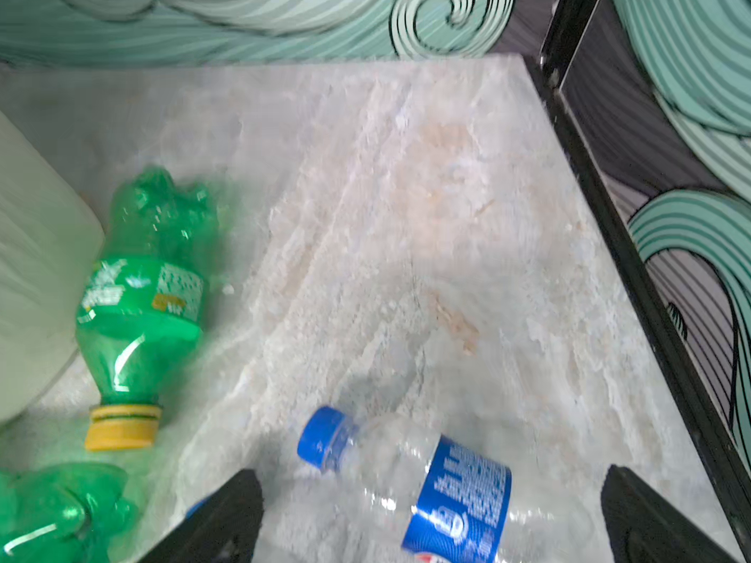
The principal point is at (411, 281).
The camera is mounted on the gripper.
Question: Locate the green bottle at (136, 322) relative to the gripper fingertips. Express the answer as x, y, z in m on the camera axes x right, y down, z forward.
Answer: (-0.160, -0.030, 0.103)

